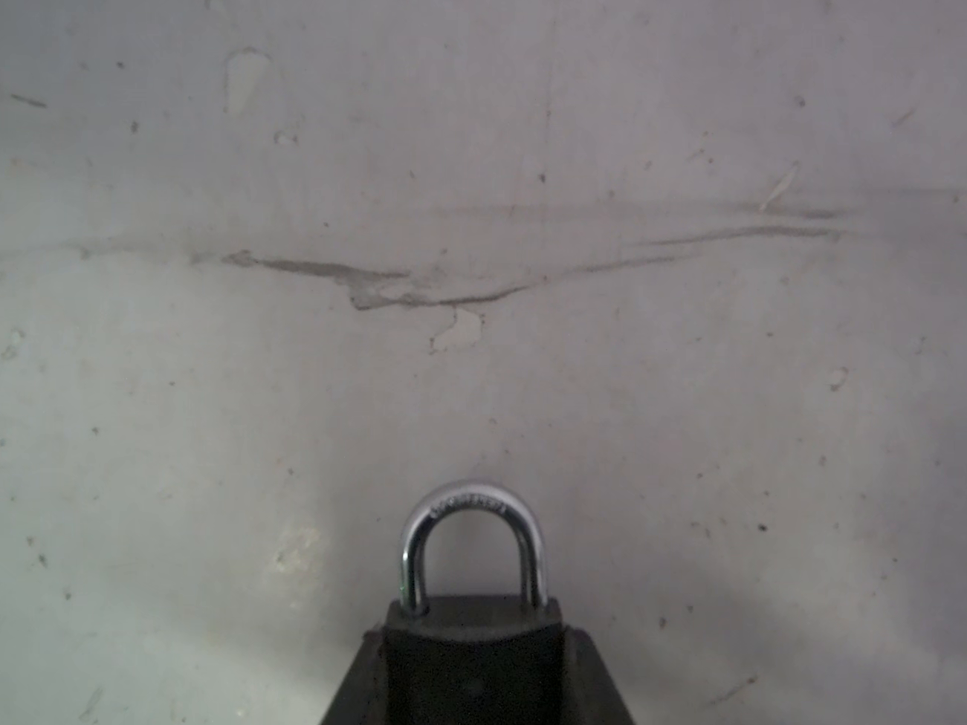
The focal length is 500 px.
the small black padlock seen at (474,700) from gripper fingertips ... 1.1 centimeters
